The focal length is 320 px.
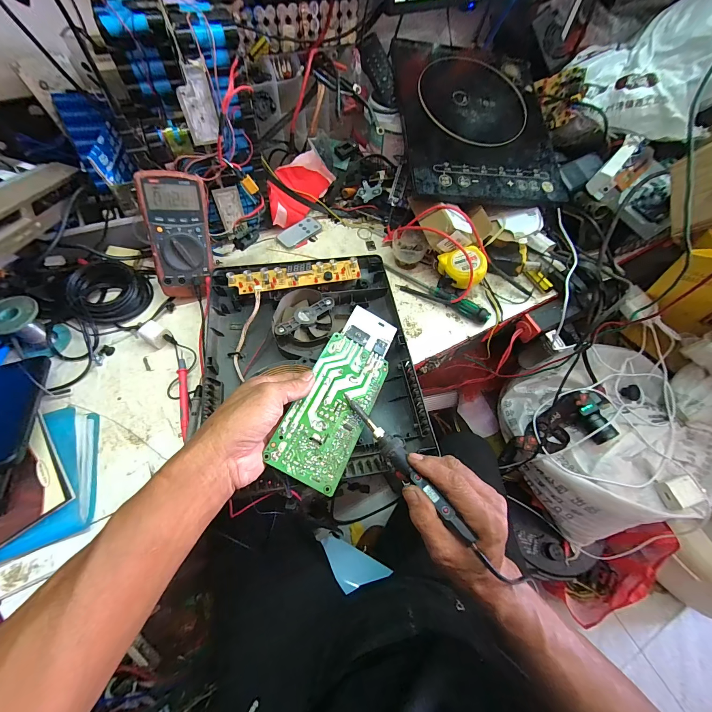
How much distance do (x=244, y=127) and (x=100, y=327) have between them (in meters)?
0.36

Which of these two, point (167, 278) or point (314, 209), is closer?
point (167, 278)

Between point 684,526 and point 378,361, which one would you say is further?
point 684,526

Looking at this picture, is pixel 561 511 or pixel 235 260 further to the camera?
pixel 561 511

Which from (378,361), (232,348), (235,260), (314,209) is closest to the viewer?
(378,361)

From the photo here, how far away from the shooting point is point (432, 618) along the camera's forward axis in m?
0.42

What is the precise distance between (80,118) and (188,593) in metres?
0.85

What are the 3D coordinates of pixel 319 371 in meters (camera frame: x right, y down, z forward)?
(-0.042, 0.018, 0.366)

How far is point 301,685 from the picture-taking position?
39.7cm

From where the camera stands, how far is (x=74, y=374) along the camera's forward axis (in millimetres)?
436

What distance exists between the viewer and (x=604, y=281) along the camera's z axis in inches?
21.49

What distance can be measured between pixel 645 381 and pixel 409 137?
653mm

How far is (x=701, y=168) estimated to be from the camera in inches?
19.97

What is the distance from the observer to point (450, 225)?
0.49 m

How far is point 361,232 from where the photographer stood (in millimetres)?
622

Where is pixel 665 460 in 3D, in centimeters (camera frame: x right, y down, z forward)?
(55.7, 18.7, 56.9)

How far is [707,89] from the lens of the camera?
58.1 cm

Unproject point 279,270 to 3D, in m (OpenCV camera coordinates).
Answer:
(-0.119, -0.132, 0.490)

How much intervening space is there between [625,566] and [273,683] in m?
0.92

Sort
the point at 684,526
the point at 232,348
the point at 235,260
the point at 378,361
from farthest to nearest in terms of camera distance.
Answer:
the point at 684,526, the point at 235,260, the point at 232,348, the point at 378,361

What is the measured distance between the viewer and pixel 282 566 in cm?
54.1

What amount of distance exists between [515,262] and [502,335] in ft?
0.43

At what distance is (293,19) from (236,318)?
1.646 ft
